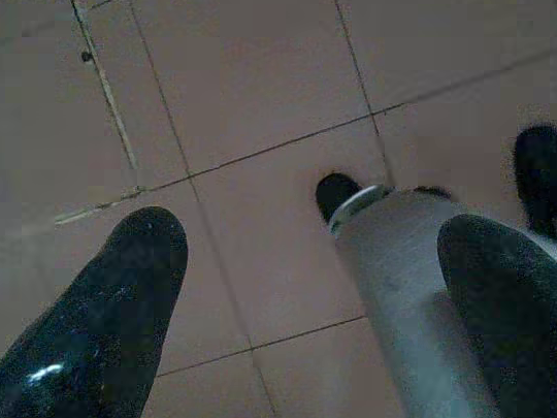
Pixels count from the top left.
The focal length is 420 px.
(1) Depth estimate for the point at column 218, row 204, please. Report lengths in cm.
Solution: Roughly 64.6 cm from the viewpoint.
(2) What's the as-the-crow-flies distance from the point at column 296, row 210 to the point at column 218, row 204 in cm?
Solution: About 12.2 cm apart.
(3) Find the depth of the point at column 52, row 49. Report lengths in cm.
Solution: It's 64.7 cm away.
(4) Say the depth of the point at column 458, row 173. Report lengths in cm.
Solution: Estimated at 60.6 cm.
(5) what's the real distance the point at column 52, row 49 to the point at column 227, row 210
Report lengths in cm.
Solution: Roughly 36.7 cm.
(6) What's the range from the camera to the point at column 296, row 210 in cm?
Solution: Around 63.5 cm.
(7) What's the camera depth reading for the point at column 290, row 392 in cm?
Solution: The depth is 66.6 cm.
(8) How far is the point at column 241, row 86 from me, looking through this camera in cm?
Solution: The camera is 62.5 cm from the point at column 241, row 86.
